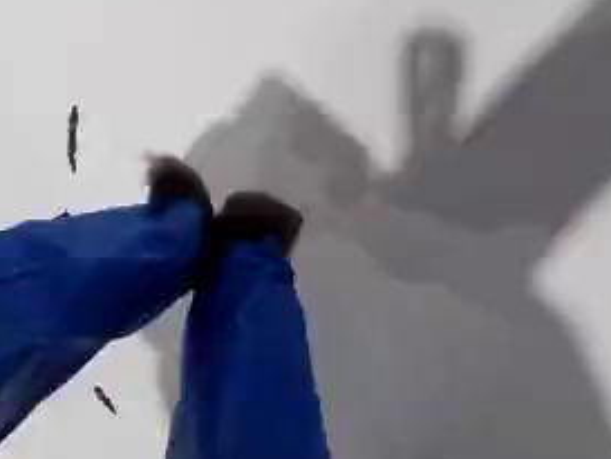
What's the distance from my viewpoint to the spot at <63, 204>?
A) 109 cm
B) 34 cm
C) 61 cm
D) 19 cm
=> D) 19 cm
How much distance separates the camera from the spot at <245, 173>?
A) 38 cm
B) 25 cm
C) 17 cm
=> C) 17 cm
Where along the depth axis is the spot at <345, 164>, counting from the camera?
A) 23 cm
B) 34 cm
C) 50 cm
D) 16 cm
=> D) 16 cm
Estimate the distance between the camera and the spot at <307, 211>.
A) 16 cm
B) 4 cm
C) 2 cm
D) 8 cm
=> A) 16 cm
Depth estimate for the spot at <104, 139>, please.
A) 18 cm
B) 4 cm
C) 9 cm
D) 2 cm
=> A) 18 cm
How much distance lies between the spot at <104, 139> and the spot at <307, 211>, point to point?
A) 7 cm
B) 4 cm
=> B) 4 cm
